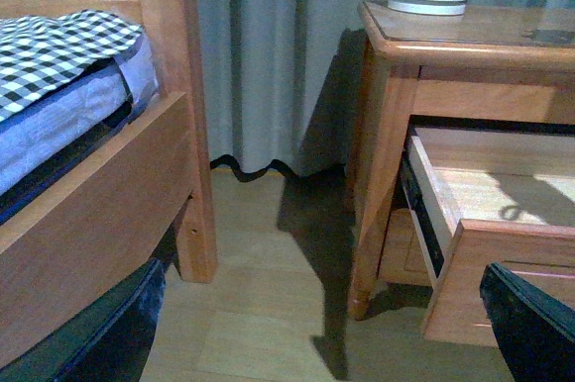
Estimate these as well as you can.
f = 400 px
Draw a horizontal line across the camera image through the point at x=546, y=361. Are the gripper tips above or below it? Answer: Above.
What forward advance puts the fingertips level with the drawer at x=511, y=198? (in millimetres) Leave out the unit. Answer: 310
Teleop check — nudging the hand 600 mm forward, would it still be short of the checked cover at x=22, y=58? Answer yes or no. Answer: No.
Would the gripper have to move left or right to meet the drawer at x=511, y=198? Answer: right
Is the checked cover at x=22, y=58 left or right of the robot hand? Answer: left
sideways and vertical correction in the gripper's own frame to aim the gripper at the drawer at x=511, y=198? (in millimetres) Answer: right: 251 / down: 161
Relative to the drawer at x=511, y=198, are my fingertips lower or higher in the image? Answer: Lower.
